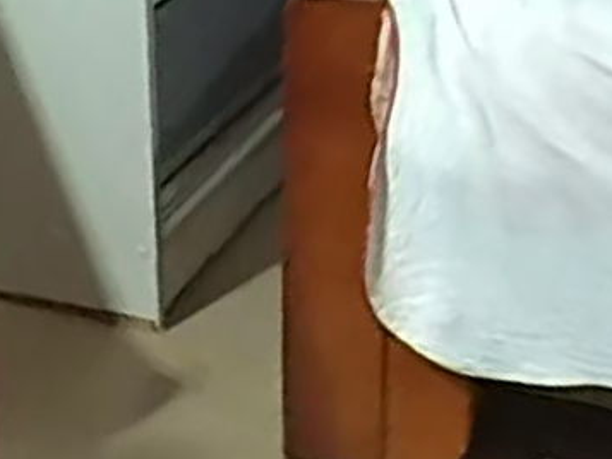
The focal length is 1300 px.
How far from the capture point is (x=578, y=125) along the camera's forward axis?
1.013 metres

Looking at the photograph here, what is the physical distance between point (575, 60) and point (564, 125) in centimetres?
5.1

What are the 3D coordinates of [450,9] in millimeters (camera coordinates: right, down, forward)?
(112, -171, 1022)

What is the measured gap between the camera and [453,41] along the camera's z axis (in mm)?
1027

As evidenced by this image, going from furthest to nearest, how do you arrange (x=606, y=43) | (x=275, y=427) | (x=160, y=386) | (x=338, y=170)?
(x=160, y=386) > (x=275, y=427) > (x=338, y=170) > (x=606, y=43)

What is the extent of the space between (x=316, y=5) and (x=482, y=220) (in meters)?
0.224

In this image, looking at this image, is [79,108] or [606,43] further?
[79,108]

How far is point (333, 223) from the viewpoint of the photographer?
1124mm

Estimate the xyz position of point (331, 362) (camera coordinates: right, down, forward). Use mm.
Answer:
(24, 124, 1212)

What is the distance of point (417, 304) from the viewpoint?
1.121 metres

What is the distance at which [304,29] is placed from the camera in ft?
3.581

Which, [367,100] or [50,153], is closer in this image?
[367,100]

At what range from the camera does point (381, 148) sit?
1.054m

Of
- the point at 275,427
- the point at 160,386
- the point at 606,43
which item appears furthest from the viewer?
the point at 160,386

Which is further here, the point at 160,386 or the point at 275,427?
the point at 160,386

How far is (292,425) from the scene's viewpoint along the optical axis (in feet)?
4.128

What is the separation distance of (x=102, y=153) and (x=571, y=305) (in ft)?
1.821

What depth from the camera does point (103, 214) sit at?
1.425 m

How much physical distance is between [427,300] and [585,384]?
14.8 centimetres

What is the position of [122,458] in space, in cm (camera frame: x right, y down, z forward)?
(-17.9, 22.3, 125.4)

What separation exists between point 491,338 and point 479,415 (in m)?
0.121

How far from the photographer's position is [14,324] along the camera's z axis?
1.420 m

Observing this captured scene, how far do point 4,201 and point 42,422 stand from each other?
1.049 ft
